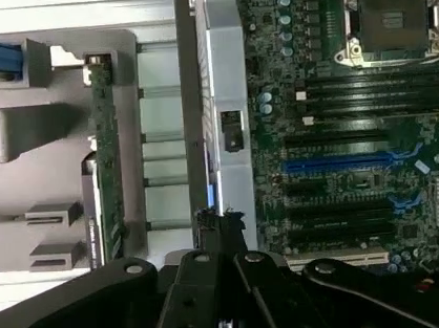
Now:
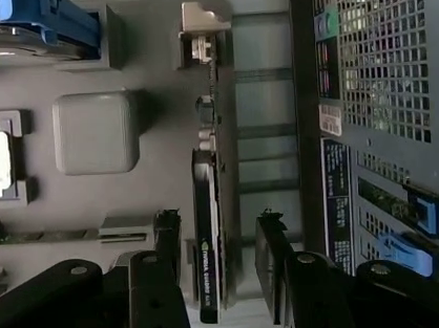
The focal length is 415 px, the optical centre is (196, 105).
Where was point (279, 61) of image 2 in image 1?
[174, 80]
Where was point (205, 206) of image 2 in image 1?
[90, 193]
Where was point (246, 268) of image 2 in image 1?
[150, 246]
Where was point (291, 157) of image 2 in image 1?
[184, 158]
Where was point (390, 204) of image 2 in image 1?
hidden
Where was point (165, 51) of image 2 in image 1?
[82, 73]
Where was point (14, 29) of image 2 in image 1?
out of view
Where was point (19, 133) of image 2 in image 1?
out of view
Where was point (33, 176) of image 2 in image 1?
out of view
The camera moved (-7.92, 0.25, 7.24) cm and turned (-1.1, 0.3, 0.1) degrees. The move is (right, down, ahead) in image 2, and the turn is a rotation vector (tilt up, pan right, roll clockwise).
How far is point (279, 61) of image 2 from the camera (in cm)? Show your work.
Match in image 1: (174, 80)
Lens distortion: small
Corrected for the turn = (174, 80) rotated by (1.1, -0.3, -0.1) degrees = (172, 72)
Shift in x = 172 - 279 = -107 px
Pixels from centre = 172 - 196 = -24 px
Depth = (focal length * move right - pixels from centre * move ahead) / shift = (415 * (-7.92) - (-24) * 7.24) / (-107) = (-3286.8 - (-173.76)) / (-107) = -3113.04 / (-107) = 29.1 cm
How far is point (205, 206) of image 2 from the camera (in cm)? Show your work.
Match in image 1: (90, 193)
Lens distortion: small
Corrected for the turn = (90, 193) rotated by (1.1, -0.3, -0.1) degrees = (88, 185)
Shift in x = 88 - 205 = -117 px
Pixels from centre = 88 - 196 = -108 px
Depth = (focal length * move right - pixels from centre * move ahead) / shift = (415 * (-7.92) - (-108) * 7.24) / (-117) = (-3286.8 - (-781.92)) / (-117) = -2504.88 / (-117) = 21.4 cm
